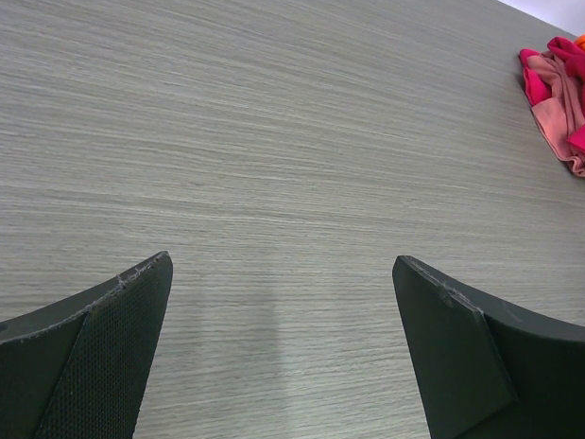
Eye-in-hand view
closer to camera (the point at (387, 76) vs the point at (393, 337)) ... the point at (393, 337)
greater camera distance (the point at (171, 88), the point at (442, 239)) ... the point at (442, 239)
estimated depth of the point at (106, 128) ... 25.7 cm
the point at (507, 27) range from camera ... 61.9 cm
distance the point at (106, 128) to the point at (442, 239) ... 29.3 cm
depth to the point at (277, 201) ... 28.8 cm
